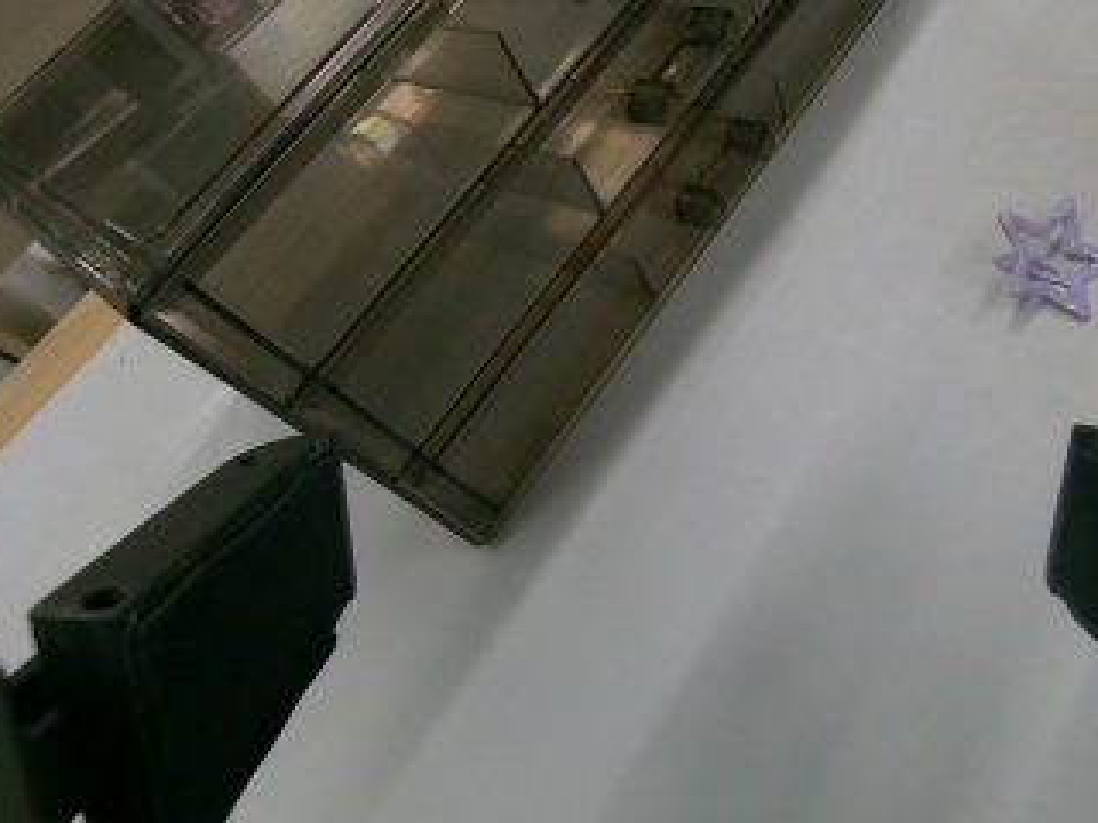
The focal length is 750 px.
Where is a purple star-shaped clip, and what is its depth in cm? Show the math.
Pixel: (1051, 265)
Opposite edges: (1040, 294), (1073, 204)
Size in pixels = √((1073 - 1040)² + (294 - 204)²) = 96 px
Actual size ≈ 2.3 cm
Distance from the camera = focal length × actual size / size in pixels = 750 × 2.3 / 96 = 18.0 cm
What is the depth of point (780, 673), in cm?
15.4
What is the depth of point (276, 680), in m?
0.073
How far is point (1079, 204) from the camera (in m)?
0.181
